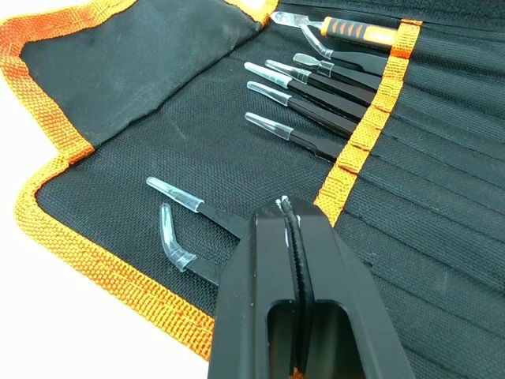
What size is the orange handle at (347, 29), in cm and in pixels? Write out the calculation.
Real span: about 3.7 cm
Opposite edges: (323, 25), (393, 39)
Span in the image = sqrt((393 - 323)^2 + (39 - 25)^2) = 71 px
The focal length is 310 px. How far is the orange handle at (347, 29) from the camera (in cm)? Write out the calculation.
Depth = focal length * real span / span in the image = 310 * 3.7 / 71 = 16.2 cm
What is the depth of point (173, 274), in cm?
10.0
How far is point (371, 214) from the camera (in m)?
0.11
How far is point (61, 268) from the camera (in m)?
0.10
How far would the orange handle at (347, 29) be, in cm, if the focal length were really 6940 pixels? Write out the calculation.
Depth = focal length * real span / span in the image = 6940 * 3.7 / 71 = 361.7 cm
